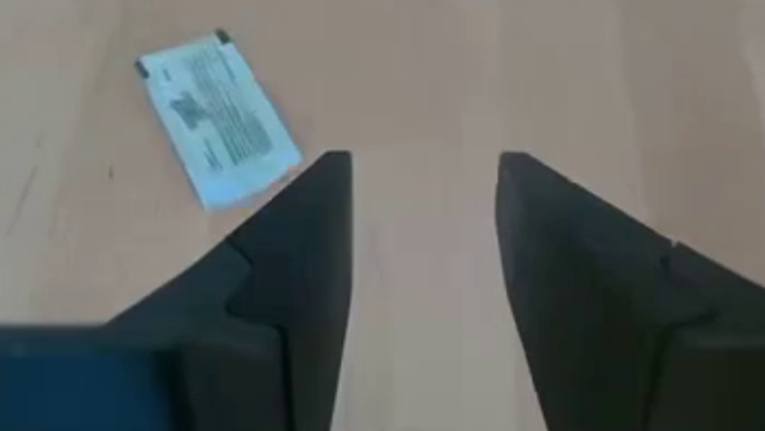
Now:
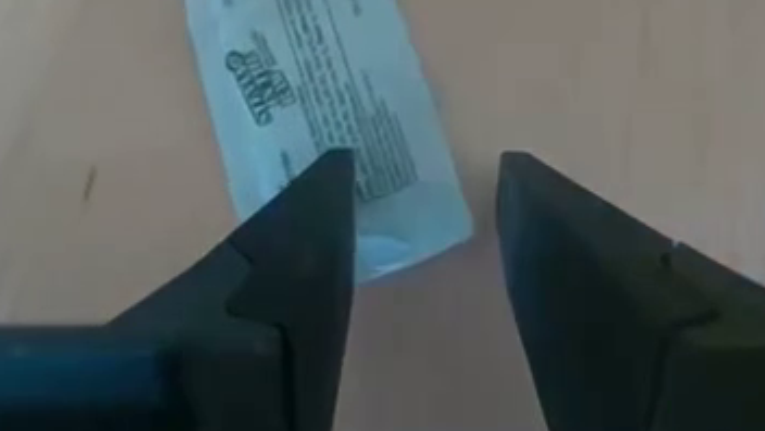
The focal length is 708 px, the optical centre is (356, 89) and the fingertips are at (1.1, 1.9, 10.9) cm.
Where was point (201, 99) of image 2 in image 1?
[160, 125]
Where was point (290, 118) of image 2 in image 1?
[207, 127]
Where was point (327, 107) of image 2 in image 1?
[225, 122]
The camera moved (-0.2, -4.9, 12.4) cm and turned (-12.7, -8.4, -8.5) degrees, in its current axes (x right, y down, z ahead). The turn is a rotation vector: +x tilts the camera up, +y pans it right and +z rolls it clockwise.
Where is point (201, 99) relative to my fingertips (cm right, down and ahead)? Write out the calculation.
Match in image 1: (160, 125)
Lens distortion: small
With the camera's turn undone = (160, 125) rotated by (12.7, 8.4, 8.5) degrees = (274, -53)
Parallax in y = -53 - 99 = -152 px
Pixels from centre = -53 - 89 = -142 px
Depth = (focal length · move down - pixels from centre · move ahead) / parallax = (708 · (-4.9) - (-142) · 12.4) / (-152) = (-3469.2 - (-1760.8)) / (-152) = -1708.4 / (-152) = 11.2 cm
Right of the camera = (x - centre x) · depth / focal length = (201 - 356) · 11.2 / 708 = -2.5 cm
Down from the camera = (y - centre y) · depth / focal length = (99 - 89) · 11.2 / 708 = 0.2 cm
From the fingertips = (right, down, depth) - fingertips = (-2.5, 0.2, 11.2) - (1.1, 1.9, 10.9) = (-3.6, -1.7, 0.3) cm
Between the fingers? maybe
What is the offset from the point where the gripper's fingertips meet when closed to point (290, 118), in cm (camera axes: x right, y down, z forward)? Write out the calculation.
Match in image 1: (207, 127)
Lens distortion: small
With the camera's turn undone = (207, 127) rotated by (12.7, 8.4, 8.5) degrees = (319, -45)
Parallax in y = -45 - 118 = -163 px
Pixels from centre = -45 - 89 = -134 px
Depth = (focal length · move down - pixels from centre · move ahead) / parallax = (708 · (-4.9) - (-134) · 12.4) / (-163) = (-3469.2 - (-1661.6)) / (-163) = -1807.6 / (-163) = 11.1 cm
Right of the camera = (x - centre x) · depth / focal length = (290 - 356) · 11.1 / 708 = -1.0 cm
Down from the camera = (y - centre y) · depth / focal length = (118 - 89) · 11.1 / 708 = 0.5 cm
From the fingertips = (right, down, depth) - fingertips = (-1.0, 0.5, 11.1) - (1.1, 1.9, 10.9) = (-2.1, -1.4, 0.2) cm
Between the fingers? maybe
